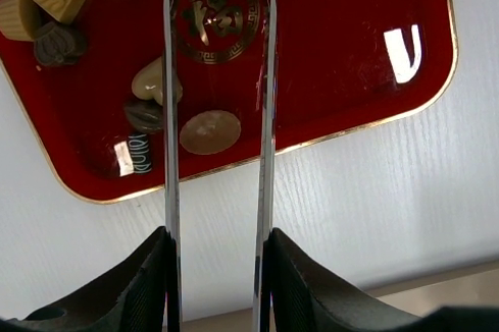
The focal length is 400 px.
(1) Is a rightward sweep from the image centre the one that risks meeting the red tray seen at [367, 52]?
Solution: yes
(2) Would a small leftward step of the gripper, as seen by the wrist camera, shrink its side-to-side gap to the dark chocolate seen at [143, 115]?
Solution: yes
